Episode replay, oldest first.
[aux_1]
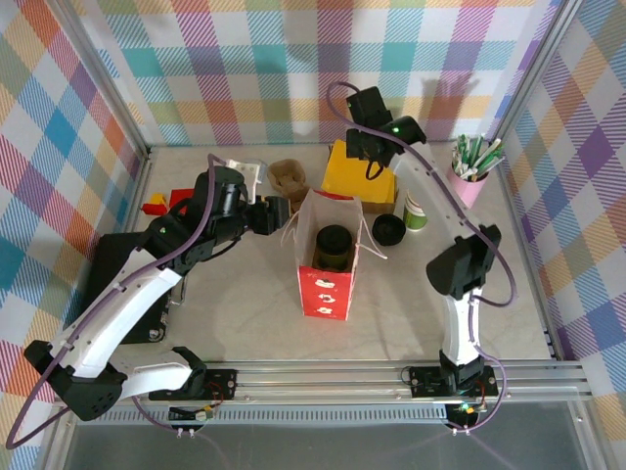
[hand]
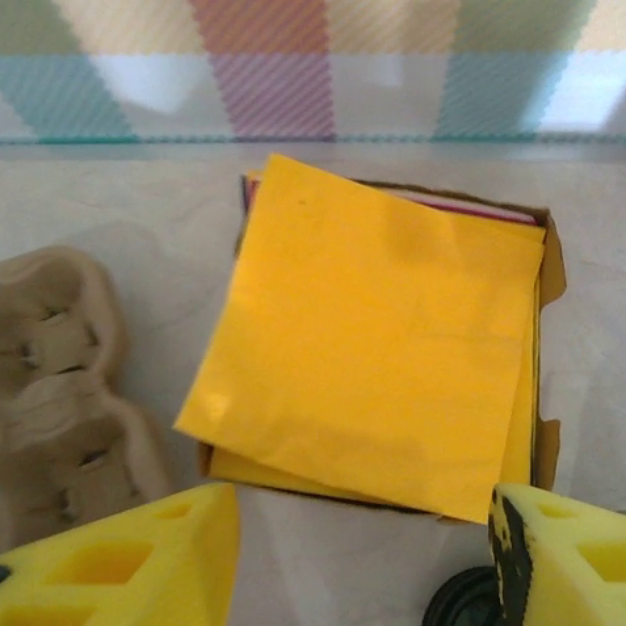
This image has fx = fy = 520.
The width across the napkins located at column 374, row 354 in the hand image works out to 8.4 inches.
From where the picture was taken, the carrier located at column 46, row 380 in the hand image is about 12.4 inches away.
